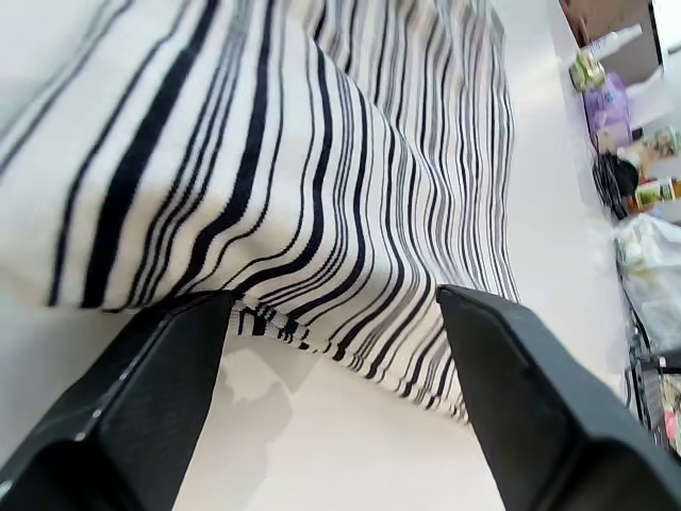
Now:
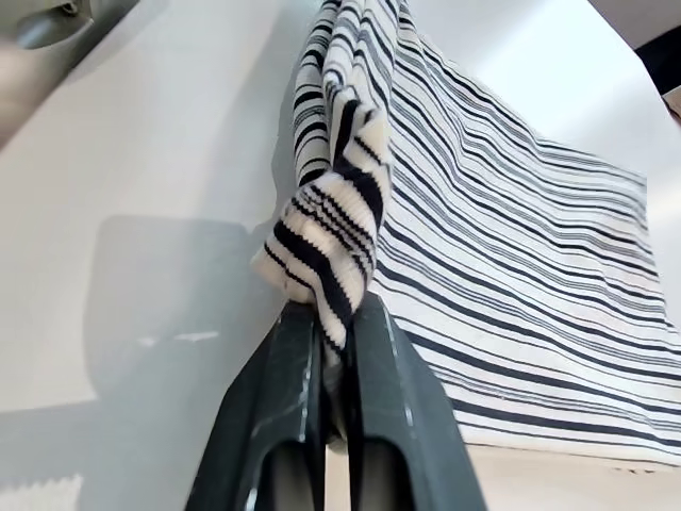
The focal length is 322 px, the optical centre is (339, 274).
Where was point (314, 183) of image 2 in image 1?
moved
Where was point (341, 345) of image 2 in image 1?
moved
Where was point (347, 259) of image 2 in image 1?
moved
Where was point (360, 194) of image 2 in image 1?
moved
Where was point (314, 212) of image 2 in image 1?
moved
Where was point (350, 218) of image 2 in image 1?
moved
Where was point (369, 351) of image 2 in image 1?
moved
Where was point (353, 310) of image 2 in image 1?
moved
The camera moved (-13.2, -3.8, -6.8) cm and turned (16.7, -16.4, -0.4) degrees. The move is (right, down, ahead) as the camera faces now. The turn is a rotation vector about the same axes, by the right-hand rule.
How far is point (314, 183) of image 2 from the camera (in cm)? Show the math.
Same point in image 1: it moved, so can't triangulate
Estimated depth ≈ 7.0 cm
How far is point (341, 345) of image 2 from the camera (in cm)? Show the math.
Same point in image 1: it moved, so can't triangulate
Estimated depth ≈ 6.8 cm
